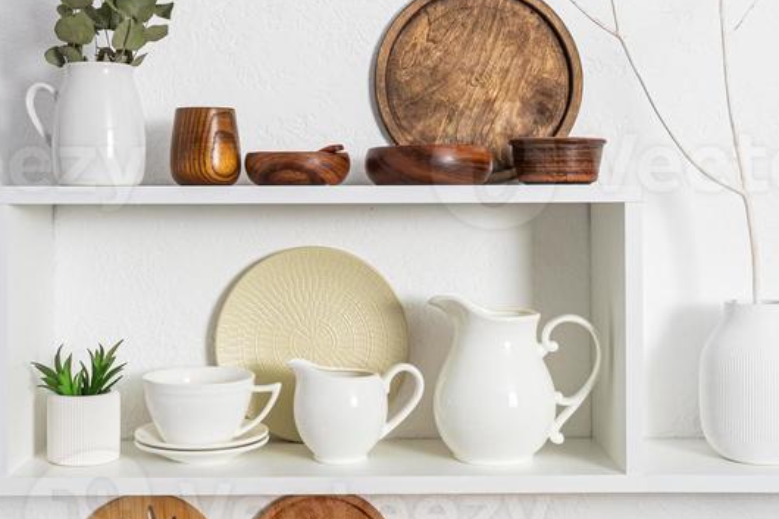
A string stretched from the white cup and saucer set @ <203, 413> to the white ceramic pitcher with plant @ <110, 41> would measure 0.48 m.
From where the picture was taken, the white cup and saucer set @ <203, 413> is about 1.90 m away.
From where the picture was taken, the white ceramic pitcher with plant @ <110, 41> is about 2.05 m away.
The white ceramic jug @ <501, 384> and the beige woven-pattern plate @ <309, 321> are 0.28 m apart.
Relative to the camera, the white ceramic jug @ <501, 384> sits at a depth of 1.90 m.
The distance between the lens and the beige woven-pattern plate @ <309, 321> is 2.05 m.
